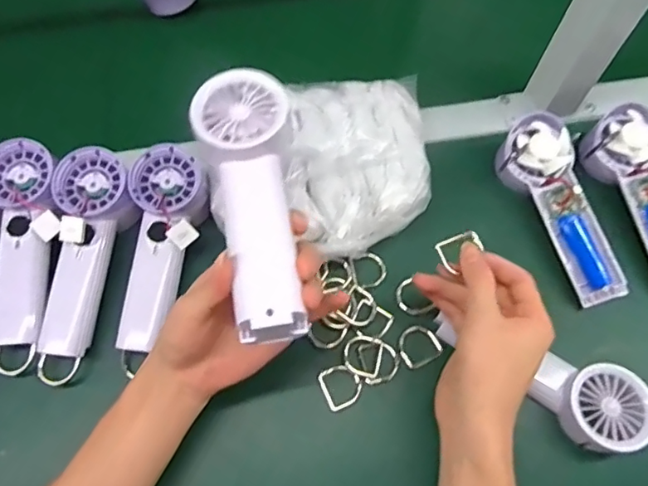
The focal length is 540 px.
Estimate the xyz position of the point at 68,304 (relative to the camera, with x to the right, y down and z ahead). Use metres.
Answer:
(-0.214, 0.051, 0.446)

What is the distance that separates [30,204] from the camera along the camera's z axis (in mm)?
447

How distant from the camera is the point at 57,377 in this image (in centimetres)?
43.9

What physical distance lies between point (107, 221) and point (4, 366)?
5.61 inches

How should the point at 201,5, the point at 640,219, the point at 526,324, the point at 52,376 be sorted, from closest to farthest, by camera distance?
the point at 526,324, the point at 52,376, the point at 640,219, the point at 201,5

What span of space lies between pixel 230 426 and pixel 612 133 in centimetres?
42.8

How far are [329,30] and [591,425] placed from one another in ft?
1.719

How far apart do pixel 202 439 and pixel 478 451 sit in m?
0.219

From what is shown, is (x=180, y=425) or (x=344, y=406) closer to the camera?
(x=180, y=425)

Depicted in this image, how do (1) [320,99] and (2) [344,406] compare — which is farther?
(1) [320,99]

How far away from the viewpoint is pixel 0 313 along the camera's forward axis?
17.25 inches

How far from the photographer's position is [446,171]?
1.828 ft

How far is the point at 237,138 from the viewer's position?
342 millimetres

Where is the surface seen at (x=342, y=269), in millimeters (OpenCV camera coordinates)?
(15, 22, 487)

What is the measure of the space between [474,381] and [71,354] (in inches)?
12.32

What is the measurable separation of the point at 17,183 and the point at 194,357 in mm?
240

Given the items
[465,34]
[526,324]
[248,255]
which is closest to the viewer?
[248,255]

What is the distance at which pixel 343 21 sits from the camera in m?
0.686

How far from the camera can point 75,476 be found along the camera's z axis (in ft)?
1.188

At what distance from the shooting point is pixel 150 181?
463mm

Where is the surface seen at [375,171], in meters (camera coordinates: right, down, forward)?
(0.045, -0.065, 0.485)

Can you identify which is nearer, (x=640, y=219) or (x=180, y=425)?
(x=180, y=425)

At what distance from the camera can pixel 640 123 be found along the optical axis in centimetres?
50.7
